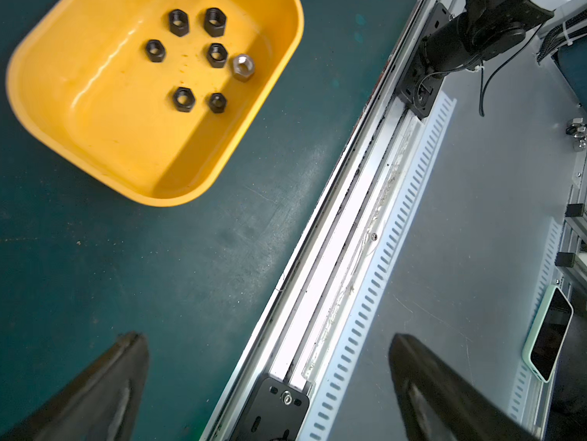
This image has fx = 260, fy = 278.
Looking at the image, how far left or right of the fingertips is the black nut at x=215, y=20 in inches? Format: JSON Positive means right.
Answer:
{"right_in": -2.3}
How much approach distance remains between the fingertips and the black nut at x=215, y=20 in inches? Format: JSON
Answer:
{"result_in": 11.1}
How much higher or lower than the tool line is the black nut at x=215, y=20, as seen by the wrist camera in inches? Format: JSON Use signs: + is down.
Answer:
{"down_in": -5.0}
